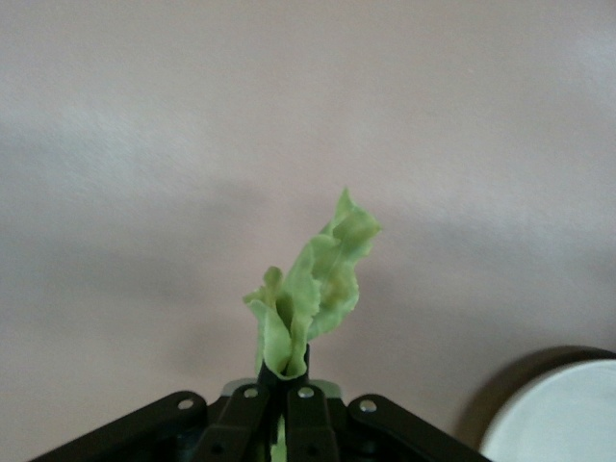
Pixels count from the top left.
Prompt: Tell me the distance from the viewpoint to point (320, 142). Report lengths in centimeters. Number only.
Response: 27.1

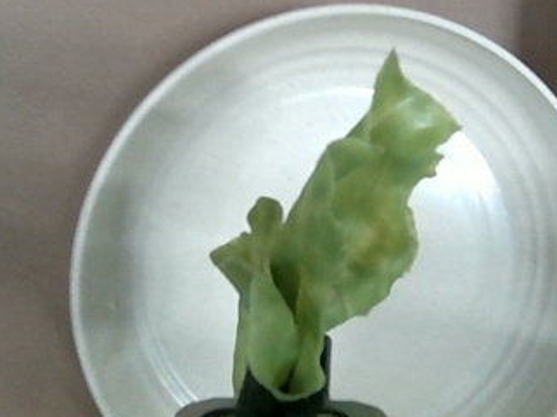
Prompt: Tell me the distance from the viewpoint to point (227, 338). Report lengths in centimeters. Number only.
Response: 25.8

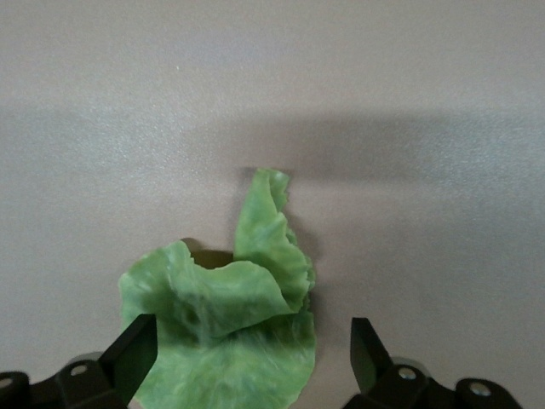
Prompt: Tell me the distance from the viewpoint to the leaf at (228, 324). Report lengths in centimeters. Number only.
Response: 15.5

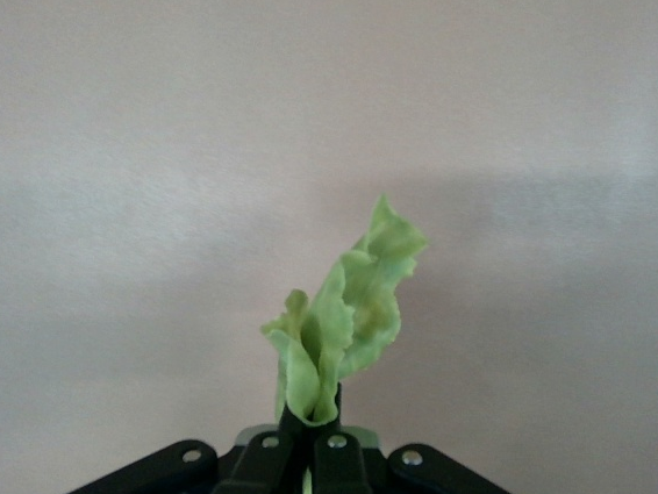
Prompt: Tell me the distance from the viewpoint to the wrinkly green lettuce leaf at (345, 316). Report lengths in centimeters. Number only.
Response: 13.1

